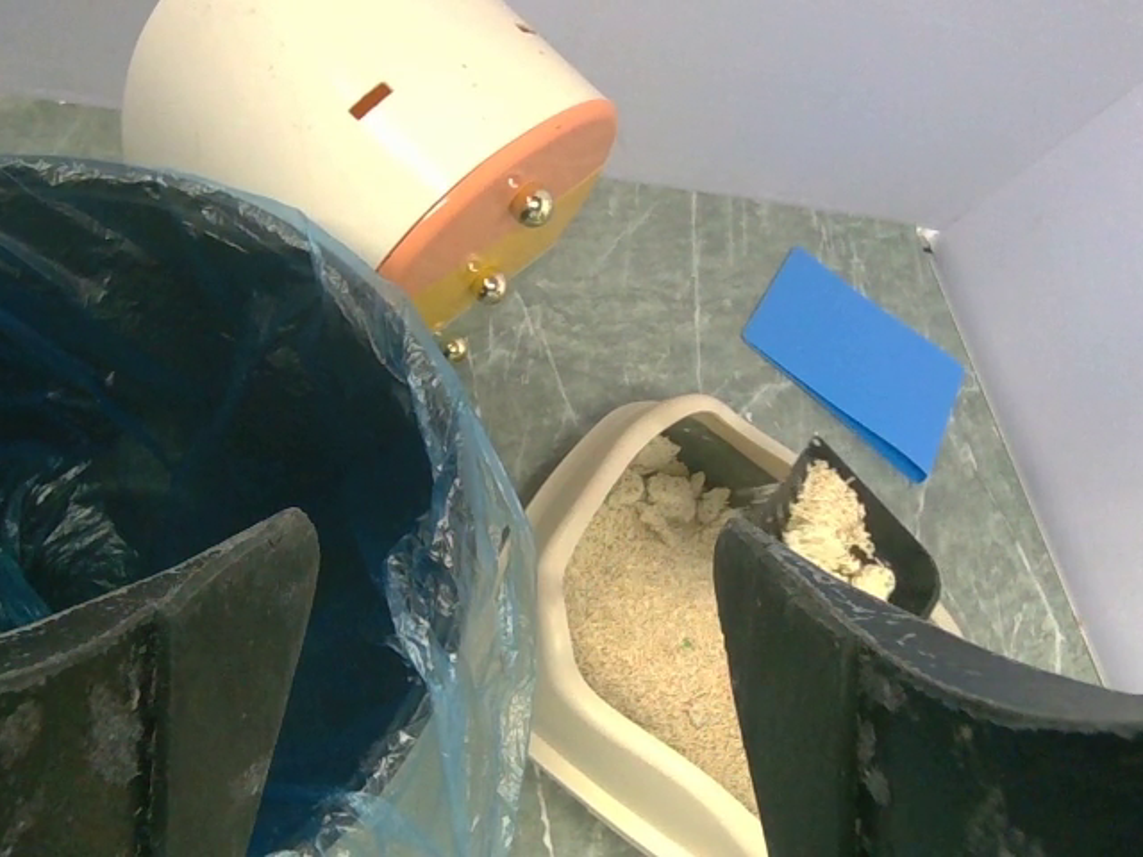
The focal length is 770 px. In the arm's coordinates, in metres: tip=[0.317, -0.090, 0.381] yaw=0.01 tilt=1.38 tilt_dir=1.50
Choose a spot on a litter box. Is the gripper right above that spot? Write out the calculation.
Litter box: pixel (665, 804)
Going straight down, the gripper lands at: (392, 631)
Error right in the picture: about 0.207 m
Error up in the picture: about -0.041 m
Picture right, in the arm's axes = (cos(yaw), sin(yaw)) = (cos(0.01), sin(0.01)) = (1.000, 0.010)
Picture up, in the arm's axes = (-sin(yaw), cos(yaw)) = (-0.010, 1.000)
Move = error right * picture right + error up * picture up = 0.207 * (1.000, 0.010) + (-0.041) * (-0.010, 1.000) = (0.207, -0.039) m
Target = tip + move = (0.317, -0.090) + (0.207, -0.039) = (0.524, -0.129) m
Length of the move = sqrt(0.207^2 + (-0.039)^2) = 0.211 m
Lined up (within 0.02 m)? 0.211 >= 0.02, so no
